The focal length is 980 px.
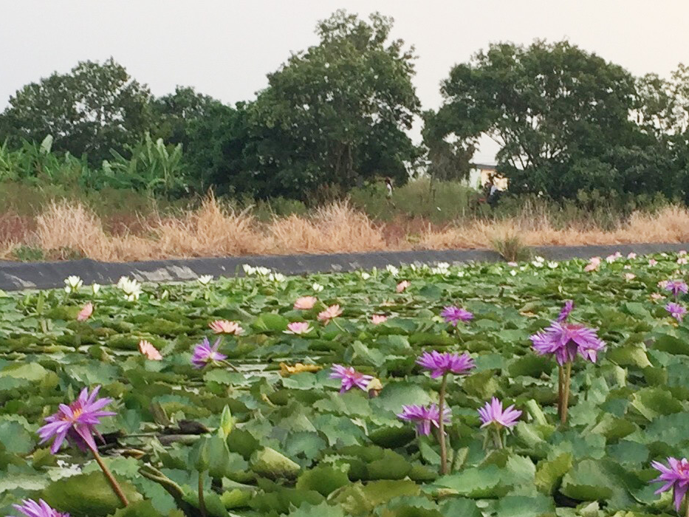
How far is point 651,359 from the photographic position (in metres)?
2.35

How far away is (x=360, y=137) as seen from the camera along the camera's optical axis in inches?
834

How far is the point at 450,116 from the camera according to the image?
24694 millimetres

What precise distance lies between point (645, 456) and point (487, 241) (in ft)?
31.6

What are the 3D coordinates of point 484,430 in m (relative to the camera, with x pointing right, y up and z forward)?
(0.22, -0.27, 1.54)

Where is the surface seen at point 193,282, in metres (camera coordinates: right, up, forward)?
(-1.02, -0.16, 6.77)

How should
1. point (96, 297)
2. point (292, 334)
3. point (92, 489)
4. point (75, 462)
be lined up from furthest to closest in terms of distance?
point (96, 297) > point (292, 334) > point (75, 462) > point (92, 489)

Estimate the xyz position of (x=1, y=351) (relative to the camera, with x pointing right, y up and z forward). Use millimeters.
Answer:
(-990, -268, 2940)

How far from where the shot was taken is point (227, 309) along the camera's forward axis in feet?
13.0

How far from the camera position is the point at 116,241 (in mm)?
7990

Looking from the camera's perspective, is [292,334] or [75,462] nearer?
[75,462]

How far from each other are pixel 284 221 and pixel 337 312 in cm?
737

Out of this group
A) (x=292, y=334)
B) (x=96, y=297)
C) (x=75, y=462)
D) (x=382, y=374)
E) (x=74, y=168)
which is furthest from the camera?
(x=74, y=168)

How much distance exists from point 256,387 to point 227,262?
6.07 meters

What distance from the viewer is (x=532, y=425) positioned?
159 centimetres

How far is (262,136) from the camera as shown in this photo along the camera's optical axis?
21807 mm

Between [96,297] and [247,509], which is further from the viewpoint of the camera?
[96,297]

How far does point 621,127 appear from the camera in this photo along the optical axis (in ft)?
83.1

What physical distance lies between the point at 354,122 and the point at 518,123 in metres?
5.40

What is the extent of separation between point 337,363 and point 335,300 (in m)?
1.97

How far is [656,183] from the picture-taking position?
24.5 meters

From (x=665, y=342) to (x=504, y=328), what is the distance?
78 centimetres

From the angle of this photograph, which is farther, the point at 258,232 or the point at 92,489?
the point at 258,232
